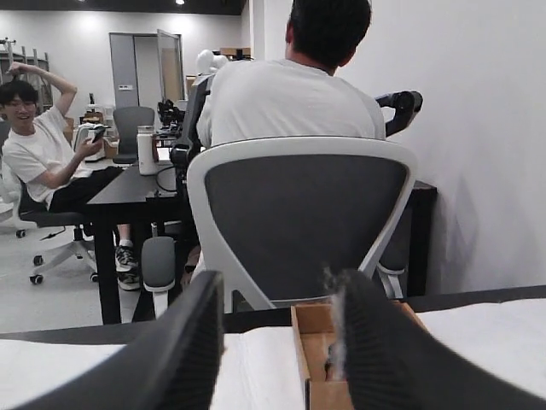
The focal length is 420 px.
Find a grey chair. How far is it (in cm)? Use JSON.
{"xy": [303, 222], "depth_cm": 78.7}
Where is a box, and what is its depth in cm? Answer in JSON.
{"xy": [313, 319], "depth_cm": 56.1}
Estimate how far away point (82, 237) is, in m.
2.686
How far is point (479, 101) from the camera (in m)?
1.257
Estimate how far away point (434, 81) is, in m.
1.476
